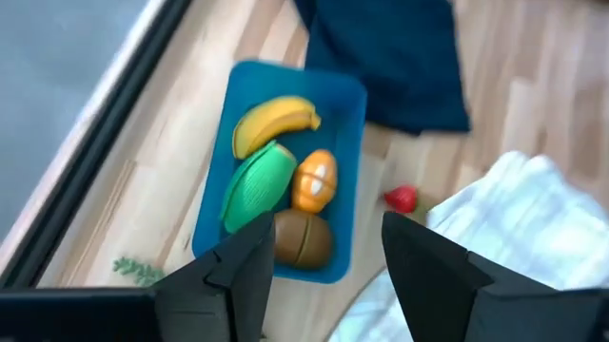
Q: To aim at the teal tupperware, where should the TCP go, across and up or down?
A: 0.4 cm left and 0.1 cm up
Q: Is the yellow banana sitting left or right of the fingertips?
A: left
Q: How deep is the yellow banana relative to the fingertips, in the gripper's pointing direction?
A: 21.2 cm
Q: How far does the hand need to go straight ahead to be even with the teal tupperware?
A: 23.5 cm
